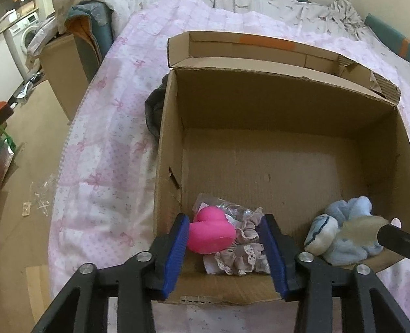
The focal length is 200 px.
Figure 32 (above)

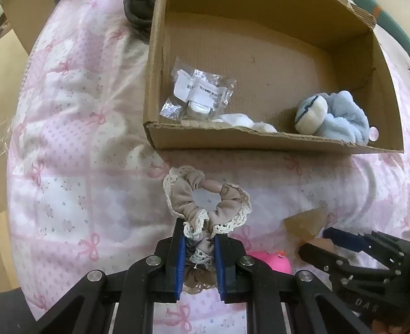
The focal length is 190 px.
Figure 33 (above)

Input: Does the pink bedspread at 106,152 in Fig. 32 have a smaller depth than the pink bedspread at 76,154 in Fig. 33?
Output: No.
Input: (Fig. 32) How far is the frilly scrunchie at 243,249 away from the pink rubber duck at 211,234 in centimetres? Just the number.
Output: 3.7
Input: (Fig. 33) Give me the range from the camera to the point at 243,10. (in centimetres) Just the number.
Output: 17.7
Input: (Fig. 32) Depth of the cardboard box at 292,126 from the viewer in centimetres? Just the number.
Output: 23.9
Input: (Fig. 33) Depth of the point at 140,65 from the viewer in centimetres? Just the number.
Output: 18.6
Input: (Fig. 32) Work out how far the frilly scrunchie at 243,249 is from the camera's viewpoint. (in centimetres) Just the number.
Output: 17.0
